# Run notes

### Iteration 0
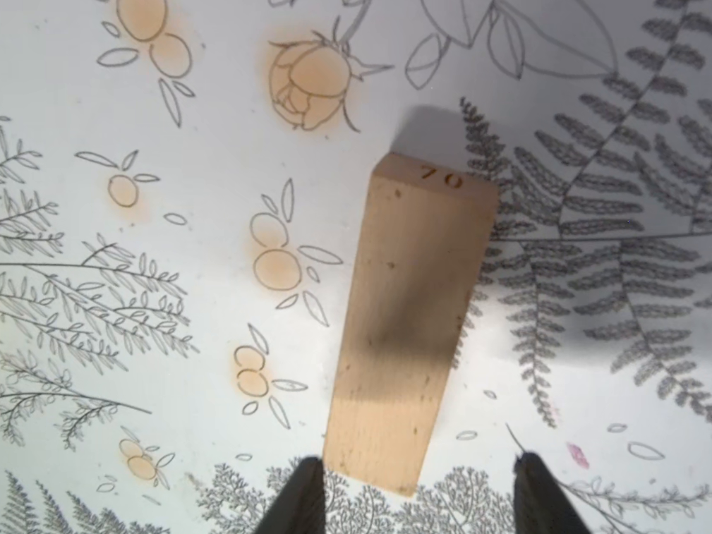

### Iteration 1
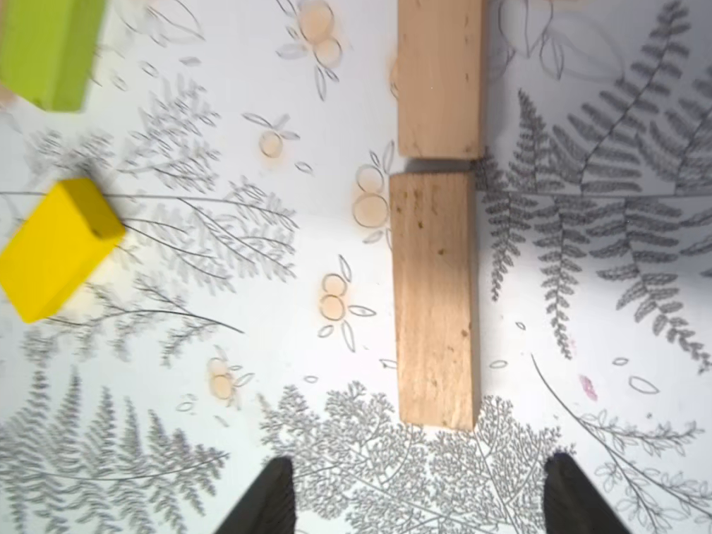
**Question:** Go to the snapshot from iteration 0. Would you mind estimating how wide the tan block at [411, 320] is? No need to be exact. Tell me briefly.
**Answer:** It measures about 25 mm.

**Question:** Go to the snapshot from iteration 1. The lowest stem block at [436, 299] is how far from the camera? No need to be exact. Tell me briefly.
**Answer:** That's 145 mm.

